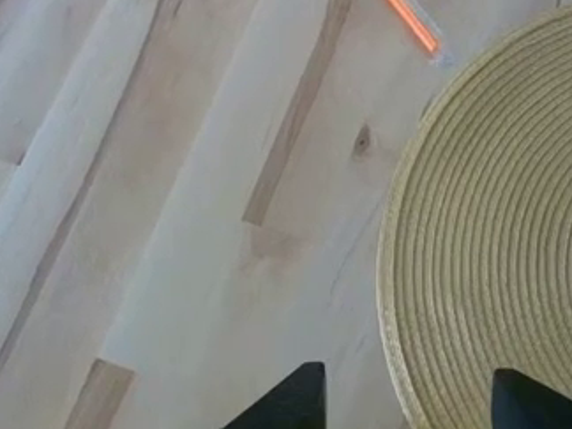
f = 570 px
The lateral shift required before the jaws line up with the round woven placemat located at (534,285) is 80 mm right.
In this camera frame, the fingers aim at the orange stick located at (417,30) once they move up.
Ignoring sideways offset, the orange stick located at (417,30) is ahead of the fingertips along the approach axis by 276 mm.
